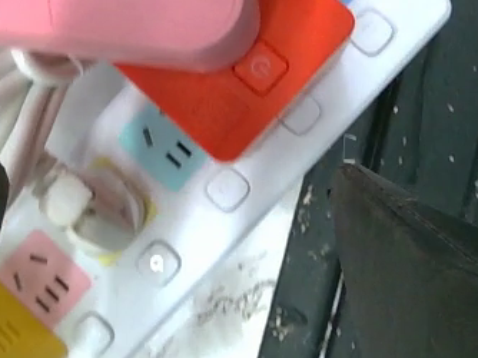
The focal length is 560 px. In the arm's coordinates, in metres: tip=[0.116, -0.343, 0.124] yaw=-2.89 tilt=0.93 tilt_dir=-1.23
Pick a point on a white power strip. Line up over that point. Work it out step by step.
White power strip: pixel (109, 307)
Spot straight below the gripper: (203, 163)
Offset right in the image ~ -0.040 m
Offset up in the image ~ -0.059 m
Image right, in the arm's axes = (cos(yaw), sin(yaw)) = (cos(-2.89), sin(-2.89)) = (-0.969, -0.249)
Image up, in the arm's axes = (-sin(yaw), cos(yaw)) = (0.249, -0.969)
Move = offset right * image right + offset up * image up = -0.040 * (-0.969, -0.249) + (-0.059) * (0.249, -0.969) = (0.024, 0.067) m
Target = tip + move = (0.116, -0.343) + (0.024, 0.067) = (0.140, -0.276) m
Length of the move = sqrt(0.024**2 + 0.067**2) = 0.071 m
Lined up to begin with (within 0.02 m)? 0.071 >= 0.02, so no
